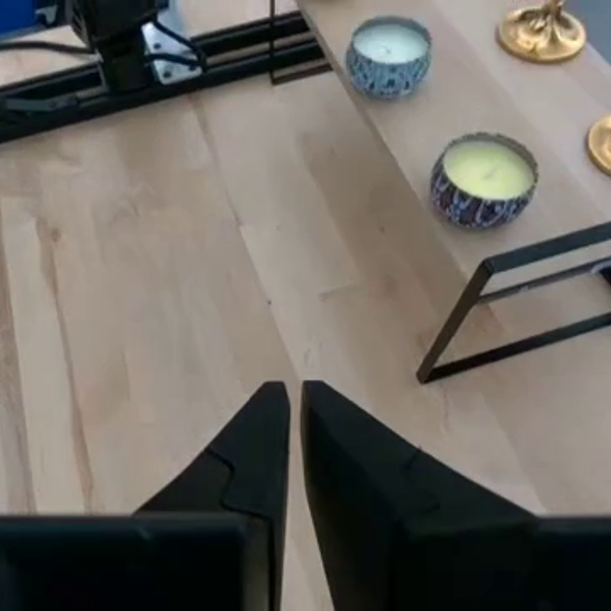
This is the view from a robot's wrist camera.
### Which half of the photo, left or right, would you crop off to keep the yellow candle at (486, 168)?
Left

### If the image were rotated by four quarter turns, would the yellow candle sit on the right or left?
Right

